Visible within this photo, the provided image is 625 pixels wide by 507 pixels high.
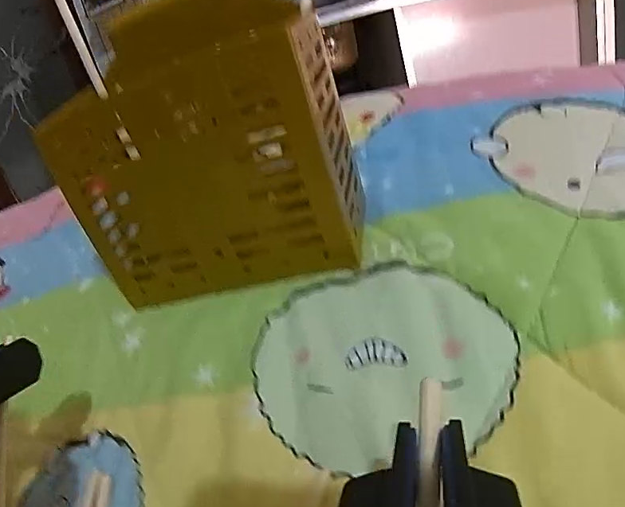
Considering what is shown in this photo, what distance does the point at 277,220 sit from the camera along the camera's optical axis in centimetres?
24.6

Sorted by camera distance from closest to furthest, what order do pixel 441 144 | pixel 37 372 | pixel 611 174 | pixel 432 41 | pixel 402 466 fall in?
pixel 402 466 → pixel 37 372 → pixel 611 174 → pixel 441 144 → pixel 432 41

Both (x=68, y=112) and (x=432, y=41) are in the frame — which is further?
(x=432, y=41)

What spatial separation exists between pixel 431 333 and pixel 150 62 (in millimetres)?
229

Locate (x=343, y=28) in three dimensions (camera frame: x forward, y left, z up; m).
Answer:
(1.080, -0.049, 0.534)

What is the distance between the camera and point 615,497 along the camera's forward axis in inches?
4.66

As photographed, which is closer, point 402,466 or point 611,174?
point 402,466

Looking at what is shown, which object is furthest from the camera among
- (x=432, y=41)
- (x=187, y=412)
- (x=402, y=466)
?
(x=432, y=41)

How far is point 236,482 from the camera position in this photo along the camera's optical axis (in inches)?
6.92

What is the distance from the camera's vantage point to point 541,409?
0.15 metres

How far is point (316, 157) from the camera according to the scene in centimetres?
22.5

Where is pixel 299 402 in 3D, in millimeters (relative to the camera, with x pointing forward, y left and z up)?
(195, 7, -60)

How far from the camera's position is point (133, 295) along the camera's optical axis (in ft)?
0.95

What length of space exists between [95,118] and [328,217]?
0.13 meters

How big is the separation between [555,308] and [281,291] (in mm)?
137

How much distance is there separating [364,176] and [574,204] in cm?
13.9

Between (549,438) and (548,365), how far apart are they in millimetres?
32

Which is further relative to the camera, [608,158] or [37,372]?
[608,158]

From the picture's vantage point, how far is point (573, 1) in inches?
43.03

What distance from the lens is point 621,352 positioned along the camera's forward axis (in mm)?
157

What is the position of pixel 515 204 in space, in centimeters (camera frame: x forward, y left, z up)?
(24.8, -10.8, 2.8)

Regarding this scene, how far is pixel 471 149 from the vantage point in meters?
0.30

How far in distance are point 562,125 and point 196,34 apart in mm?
242
